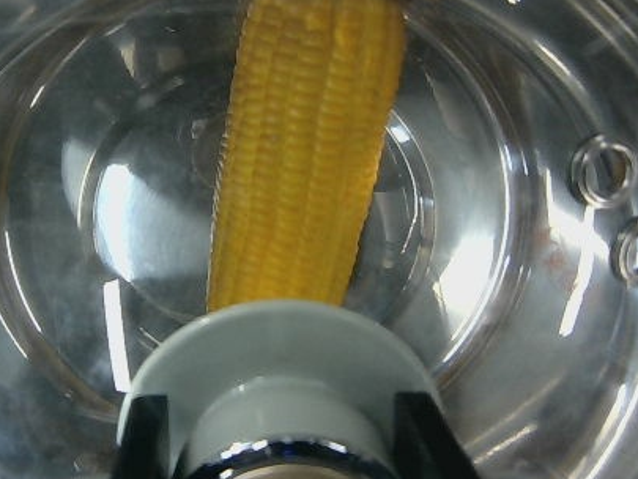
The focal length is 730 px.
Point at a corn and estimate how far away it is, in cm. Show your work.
Location: (309, 148)
Edges: (223, 134), (380, 162)
Size in pixels = √((380 − 223)² + (162 − 134)²) = 159 px
True size ≈ 4.9 cm
Distance from the camera = focal length × true size ÷ size in pixels = 730 × 4.9 ÷ 159 = 22.5 cm
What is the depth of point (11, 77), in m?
0.193
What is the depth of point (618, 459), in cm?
20.8
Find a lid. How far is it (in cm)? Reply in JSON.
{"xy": [2, 196], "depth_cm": 23.5}
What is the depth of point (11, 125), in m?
0.214
